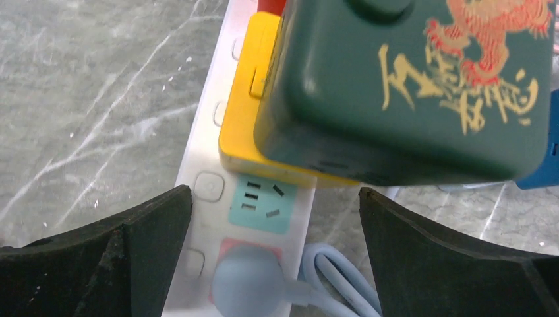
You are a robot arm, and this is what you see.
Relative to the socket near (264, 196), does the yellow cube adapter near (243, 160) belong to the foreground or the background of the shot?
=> The foreground
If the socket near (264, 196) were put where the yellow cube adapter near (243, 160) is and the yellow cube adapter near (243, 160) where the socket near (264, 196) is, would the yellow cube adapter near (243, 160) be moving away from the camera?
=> Yes
